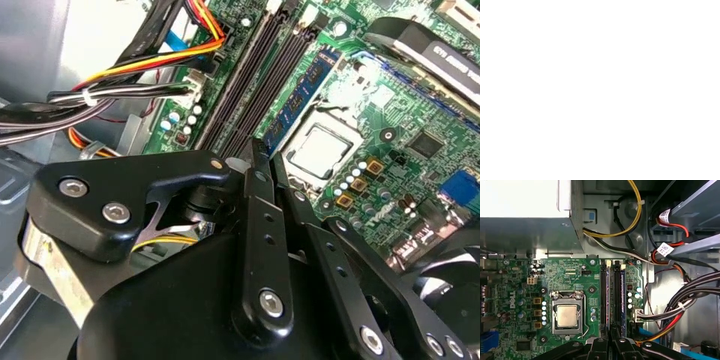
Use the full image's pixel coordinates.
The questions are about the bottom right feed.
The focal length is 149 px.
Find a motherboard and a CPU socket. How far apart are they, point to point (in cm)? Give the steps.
Motherboard: pixel (566, 281), depth: about 23.0 cm
CPU socket: pixel (567, 314), depth: about 22.3 cm
Difference across the image: about 4.9 cm
Depth difference = 23.0 - 22.3 = 0.7 cm
Distance = sqrt(difference across the image^2 + depth difference^2) = sqrt(4.9^2 + 0.7^2) = 4.9 cm
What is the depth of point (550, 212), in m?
0.091
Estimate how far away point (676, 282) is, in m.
0.255
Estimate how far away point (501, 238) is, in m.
0.138
